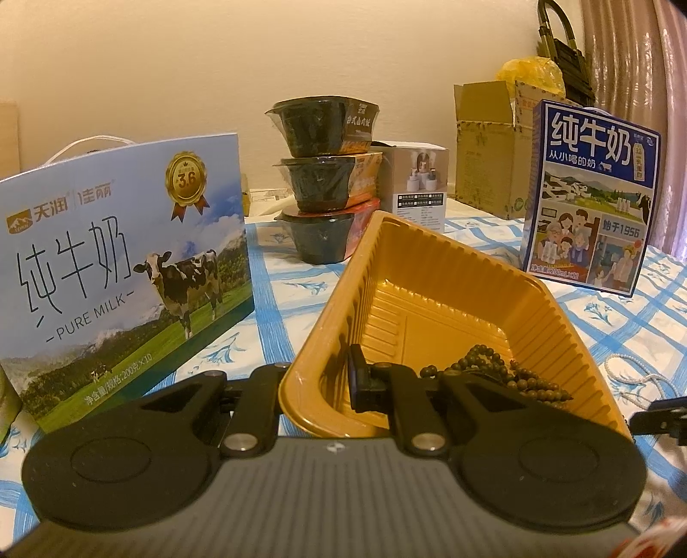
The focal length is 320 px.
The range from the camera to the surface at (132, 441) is 5.2 centimeters.
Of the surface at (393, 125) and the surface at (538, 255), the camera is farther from the surface at (393, 125).
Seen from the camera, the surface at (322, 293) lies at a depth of 40.0 centimeters.
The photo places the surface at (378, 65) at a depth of 100.6 centimeters.
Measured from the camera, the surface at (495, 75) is 109.0 centimeters away.
